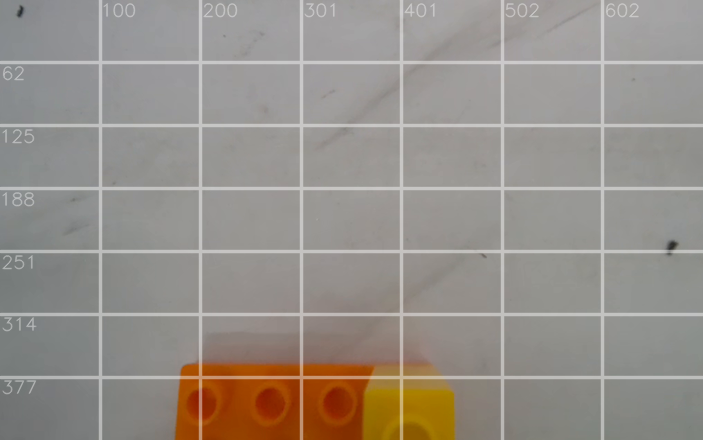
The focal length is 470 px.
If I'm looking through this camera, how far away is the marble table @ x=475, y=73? 13.8cm
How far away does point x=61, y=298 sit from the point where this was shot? 13.6cm
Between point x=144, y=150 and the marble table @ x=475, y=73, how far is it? 10.0cm
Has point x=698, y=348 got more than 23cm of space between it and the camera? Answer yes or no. no
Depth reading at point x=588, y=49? 13.7cm
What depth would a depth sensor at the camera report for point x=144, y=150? 14.2cm
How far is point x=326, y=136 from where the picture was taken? 13.8cm
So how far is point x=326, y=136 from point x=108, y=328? 7.7cm
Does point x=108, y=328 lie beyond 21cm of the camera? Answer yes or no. no
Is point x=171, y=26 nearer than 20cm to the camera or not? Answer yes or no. yes
